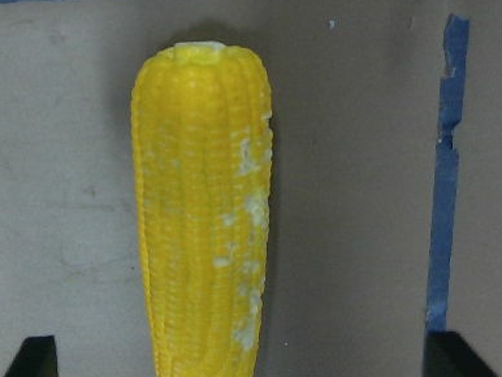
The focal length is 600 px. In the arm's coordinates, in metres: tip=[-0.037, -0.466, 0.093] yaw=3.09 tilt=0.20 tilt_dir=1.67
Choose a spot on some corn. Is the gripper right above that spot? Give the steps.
Corn: pixel (202, 135)
Going straight down, the gripper lands at: (219, 248)
Error right in the picture ≈ -0.007 m
Error up in the picture ≈ 0.042 m
Picture right, in the arm's axes = (cos(yaw), sin(yaw)) = (cos(3.09), sin(3.09)) = (-0.999, 0.052)
Picture up, in the arm's axes = (-sin(yaw), cos(yaw)) = (-0.052, -0.999)
Move = error right × picture right + error up × picture up = -0.007 × (-0.999, 0.052) + 0.042 × (-0.052, -0.999) = (0.005, -0.042) m
New position = tip + move = (-0.037, -0.466) + (0.005, -0.042) = (-0.032, -0.508) m
Length of the move = √(0.005² + (-0.042)²) = 0.042 m
Lined up (within 0.02 m)? 0.042 ≥ 0.02, so no
